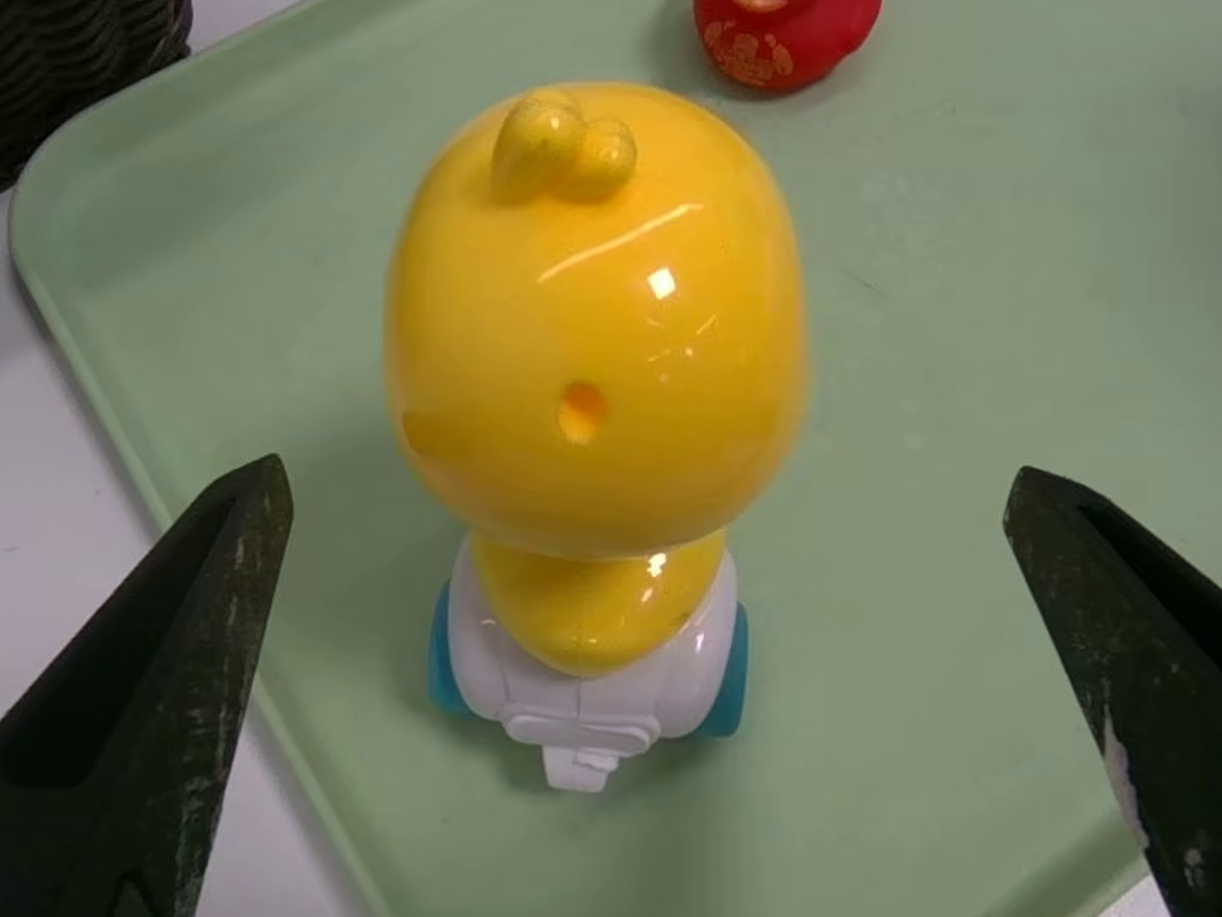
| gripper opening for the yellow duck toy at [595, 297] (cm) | 4.2 |
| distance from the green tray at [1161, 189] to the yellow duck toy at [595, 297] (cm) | 20.5 |
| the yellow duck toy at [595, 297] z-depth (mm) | 87 |
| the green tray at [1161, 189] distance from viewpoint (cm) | 22.7 |
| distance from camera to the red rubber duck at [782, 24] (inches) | 8.7 |
